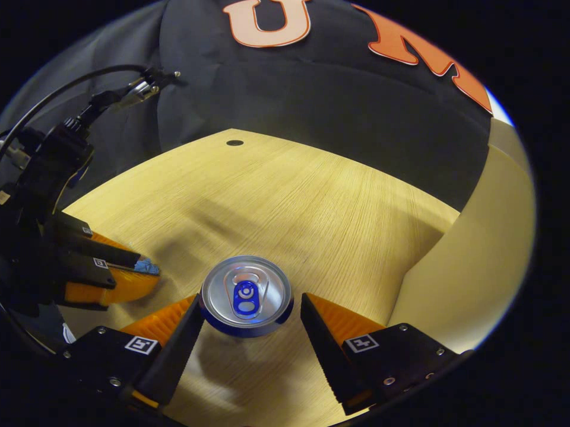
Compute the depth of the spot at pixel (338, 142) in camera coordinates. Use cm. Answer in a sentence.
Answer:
The depth of the spot at pixel (338, 142) is 52.1 cm.
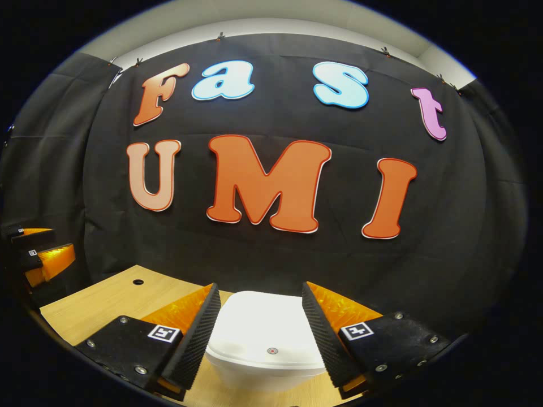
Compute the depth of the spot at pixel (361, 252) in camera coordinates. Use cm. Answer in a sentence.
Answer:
The depth of the spot at pixel (361, 252) is 49.2 cm.
